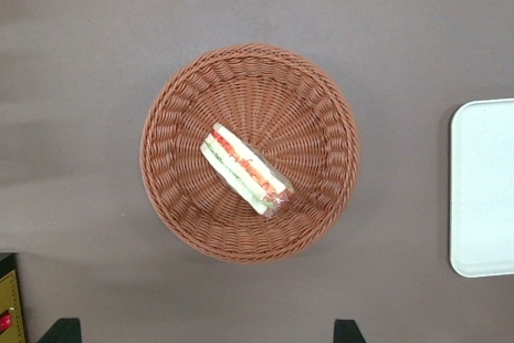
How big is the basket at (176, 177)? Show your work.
Real span ≈ 29.1 cm
Edges: (172, 231), (326, 77)
Apparent span = √((326 - 172)² + (231 - 77)²) = 218 px
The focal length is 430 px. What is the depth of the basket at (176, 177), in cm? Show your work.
Distance from the camera = focal length × real span / apparent span = 430 × 29.1 / 218 = 57.4 cm
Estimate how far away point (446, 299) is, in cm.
66.8
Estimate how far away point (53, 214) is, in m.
0.644
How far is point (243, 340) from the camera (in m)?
0.679
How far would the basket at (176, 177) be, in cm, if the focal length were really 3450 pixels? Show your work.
Distance from the camera = focal length × real span / apparent span = 3450 × 29.1 / 218 = 460.5 cm
